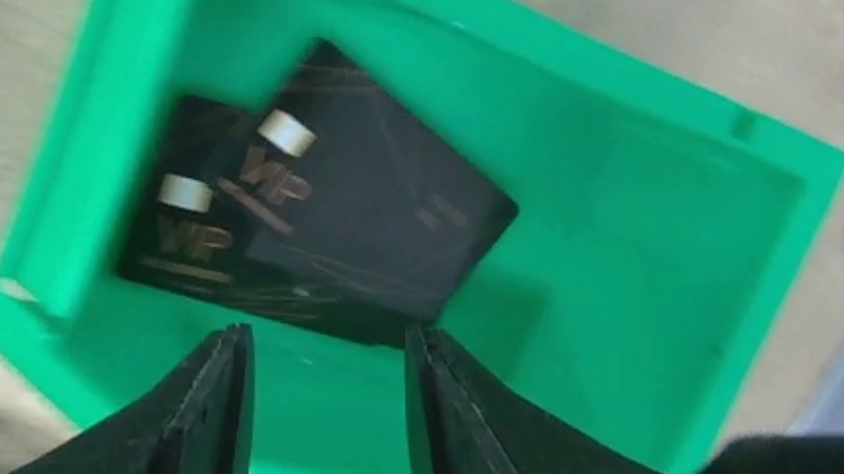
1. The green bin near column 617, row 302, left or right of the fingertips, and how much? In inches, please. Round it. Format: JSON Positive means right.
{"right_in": 3}
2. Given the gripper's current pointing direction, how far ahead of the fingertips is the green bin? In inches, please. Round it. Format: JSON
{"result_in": 3}
